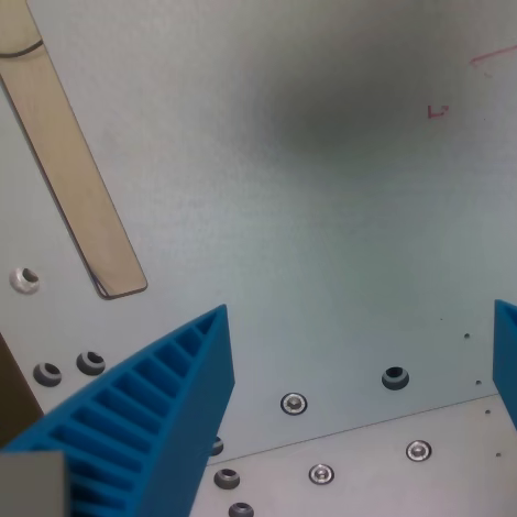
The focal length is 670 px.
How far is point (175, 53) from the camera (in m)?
0.357
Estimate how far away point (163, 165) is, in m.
0.383
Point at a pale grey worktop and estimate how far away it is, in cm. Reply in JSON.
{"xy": [362, 220], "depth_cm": 39.8}
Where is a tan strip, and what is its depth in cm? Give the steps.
Position in the image: (72, 165)
Endpoints: (38, 160), (85, 139)
Span in the image = √((85 - 38)² + (160 - 139)²) = 51 px
Real span ≈ 3.0 cm
Depth = focal length · real span / span in the image = 670 · 3.0 / 51 = 39.4 cm
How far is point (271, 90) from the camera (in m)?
0.366
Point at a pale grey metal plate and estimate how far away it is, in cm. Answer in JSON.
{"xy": [352, 198], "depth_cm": 39.3}
